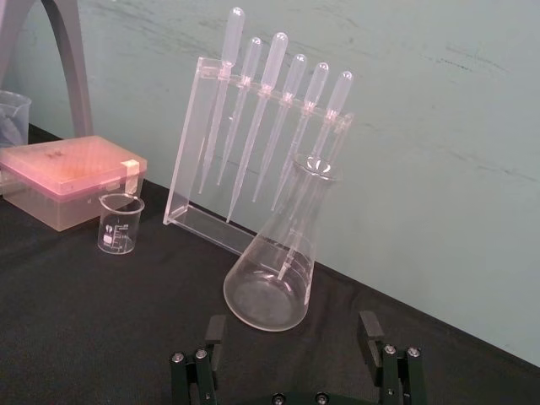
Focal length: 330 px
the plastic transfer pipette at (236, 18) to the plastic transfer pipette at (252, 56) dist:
0.035 meters
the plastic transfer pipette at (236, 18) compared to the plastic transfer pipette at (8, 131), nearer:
the plastic transfer pipette at (236, 18)
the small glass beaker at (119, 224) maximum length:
0.060 meters
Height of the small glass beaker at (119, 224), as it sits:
0.049 meters
